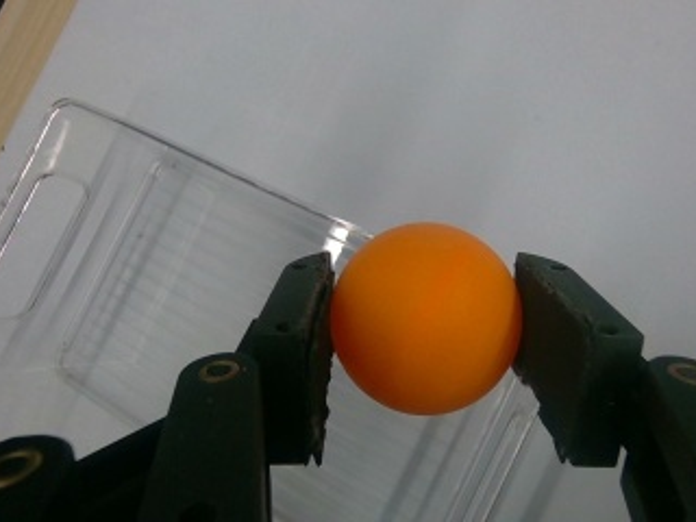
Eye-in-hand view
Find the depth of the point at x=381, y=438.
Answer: 25 cm
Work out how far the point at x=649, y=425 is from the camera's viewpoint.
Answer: 6 cm
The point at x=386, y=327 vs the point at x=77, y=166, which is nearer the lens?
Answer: the point at x=386, y=327
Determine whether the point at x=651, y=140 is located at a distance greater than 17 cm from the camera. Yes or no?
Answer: yes
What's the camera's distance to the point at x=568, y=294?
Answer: 7 cm
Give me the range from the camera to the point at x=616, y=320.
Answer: 7 cm
